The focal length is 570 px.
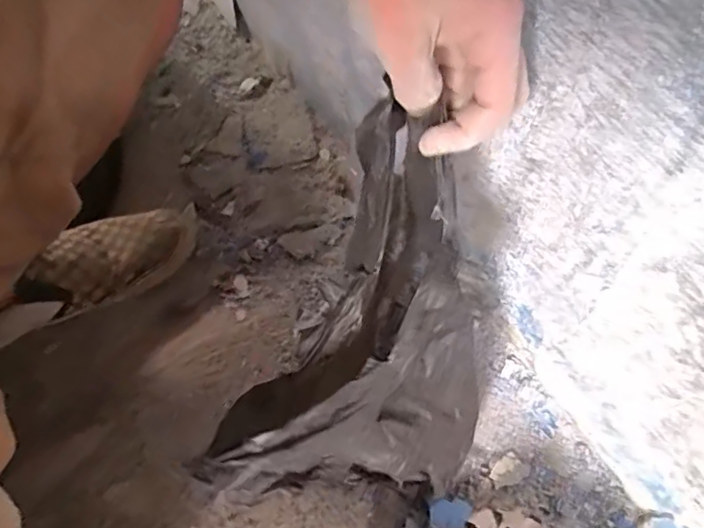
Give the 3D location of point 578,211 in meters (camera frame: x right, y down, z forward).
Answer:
(0.134, -0.031, 0.328)

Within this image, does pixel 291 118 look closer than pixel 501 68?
No

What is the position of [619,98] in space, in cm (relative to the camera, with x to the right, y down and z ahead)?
(12.7, -7.8, 26.0)

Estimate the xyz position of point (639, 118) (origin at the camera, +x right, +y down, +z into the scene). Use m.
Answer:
(0.134, -0.068, 0.256)

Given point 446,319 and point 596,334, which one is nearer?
point 446,319

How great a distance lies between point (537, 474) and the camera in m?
0.453

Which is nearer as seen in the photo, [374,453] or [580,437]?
[374,453]

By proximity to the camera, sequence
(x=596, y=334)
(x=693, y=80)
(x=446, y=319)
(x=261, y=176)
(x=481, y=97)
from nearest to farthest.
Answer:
(x=693, y=80), (x=481, y=97), (x=446, y=319), (x=596, y=334), (x=261, y=176)

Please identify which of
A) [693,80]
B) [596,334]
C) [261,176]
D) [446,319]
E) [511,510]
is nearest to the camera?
[693,80]

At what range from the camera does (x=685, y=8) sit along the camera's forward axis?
0.210 meters

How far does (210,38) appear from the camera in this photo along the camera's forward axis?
0.811 metres

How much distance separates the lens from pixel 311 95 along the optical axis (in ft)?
2.212

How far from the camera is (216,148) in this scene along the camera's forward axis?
679 mm

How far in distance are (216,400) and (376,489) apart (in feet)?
0.529

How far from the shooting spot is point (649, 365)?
0.333 meters

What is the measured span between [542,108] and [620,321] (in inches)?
5.44

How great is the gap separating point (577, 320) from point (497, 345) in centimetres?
13.3

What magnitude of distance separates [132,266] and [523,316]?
365 millimetres

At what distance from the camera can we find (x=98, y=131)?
1.158ft

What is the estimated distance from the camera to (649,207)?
0.901ft

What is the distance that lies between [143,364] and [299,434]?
0.303 m

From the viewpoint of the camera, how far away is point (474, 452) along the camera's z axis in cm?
46.4

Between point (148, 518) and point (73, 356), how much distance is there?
0.198 m
